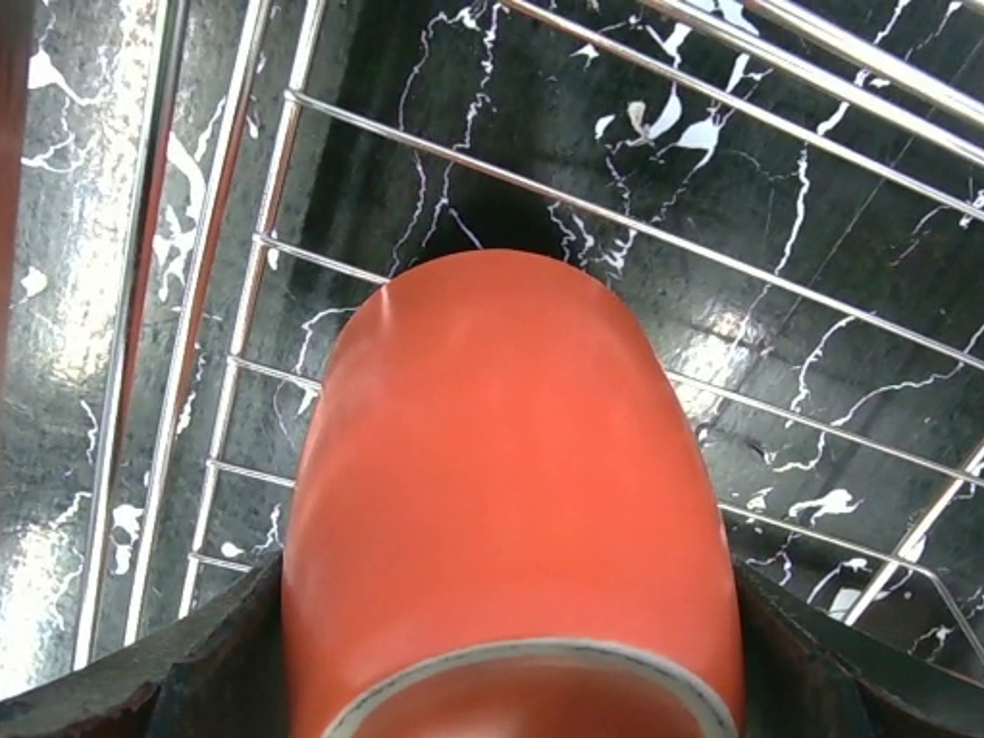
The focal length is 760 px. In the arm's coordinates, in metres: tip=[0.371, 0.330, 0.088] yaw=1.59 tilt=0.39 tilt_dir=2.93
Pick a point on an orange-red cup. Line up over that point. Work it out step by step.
Orange-red cup: at (511, 627)
Spot straight below the gripper: (512, 569)
Gap right in the picture ≈ -0.003 m
Gap up in the picture ≈ 0.028 m (as if seen from straight overhead; perspective puts the point's pixel below the landing spot)
Picture right, in the arm's axes = (cos(yaw), sin(yaw)) = (cos(1.59), sin(1.59)) = (-0.019, 1.000)
Picture up, in the arm's axes = (-sin(yaw), cos(yaw)) = (-1.000, -0.019)
Move = gap right × picture right + gap up × picture up = -0.003 × (-0.019, 1.000) + 0.028 × (-1.000, -0.019) = (-0.028, -0.004) m
Goal = tip + move = (0.371, 0.330) + (-0.028, -0.004) = (0.343, 0.326) m
Distance to move = √((-0.028)² + (-0.004)²) = 0.028 m
Lined up already (within 0.02 m)? 0.028 ≥ 0.02, so no
